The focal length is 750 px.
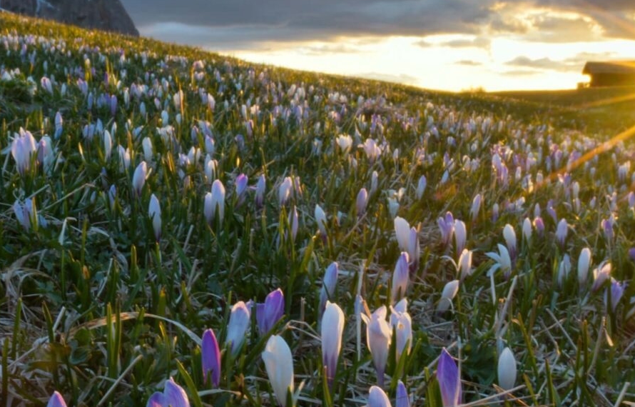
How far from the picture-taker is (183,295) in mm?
2703

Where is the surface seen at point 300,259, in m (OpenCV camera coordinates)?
(-0.08, 0.24, 3.26)

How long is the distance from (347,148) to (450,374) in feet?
13.7

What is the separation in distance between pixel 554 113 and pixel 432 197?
52.8ft

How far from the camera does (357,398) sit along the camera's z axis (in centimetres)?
243

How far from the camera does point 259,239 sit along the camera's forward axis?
12.3 feet

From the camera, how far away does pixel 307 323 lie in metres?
3.03

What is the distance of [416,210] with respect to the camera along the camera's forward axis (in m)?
5.05

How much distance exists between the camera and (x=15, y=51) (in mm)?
8976

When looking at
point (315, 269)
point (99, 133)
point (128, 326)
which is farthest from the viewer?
point (99, 133)

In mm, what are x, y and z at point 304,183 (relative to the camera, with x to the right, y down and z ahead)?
(-102, -129, 5248)

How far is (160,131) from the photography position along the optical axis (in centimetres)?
510

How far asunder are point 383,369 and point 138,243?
66.2 inches

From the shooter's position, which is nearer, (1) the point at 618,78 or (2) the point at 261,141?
(2) the point at 261,141

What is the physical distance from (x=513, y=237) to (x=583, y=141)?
8906 millimetres

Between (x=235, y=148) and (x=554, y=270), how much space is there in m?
2.35

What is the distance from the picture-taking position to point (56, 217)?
12.0ft

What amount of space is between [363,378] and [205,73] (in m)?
8.76

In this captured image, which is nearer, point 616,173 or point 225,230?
point 225,230

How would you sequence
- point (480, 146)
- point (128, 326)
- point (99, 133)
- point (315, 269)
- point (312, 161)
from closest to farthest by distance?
point (128, 326), point (315, 269), point (99, 133), point (312, 161), point (480, 146)

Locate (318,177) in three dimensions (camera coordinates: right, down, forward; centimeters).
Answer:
(-1, -17, 519)

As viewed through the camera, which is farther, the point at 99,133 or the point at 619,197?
the point at 619,197

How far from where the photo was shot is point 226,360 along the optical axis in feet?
7.65
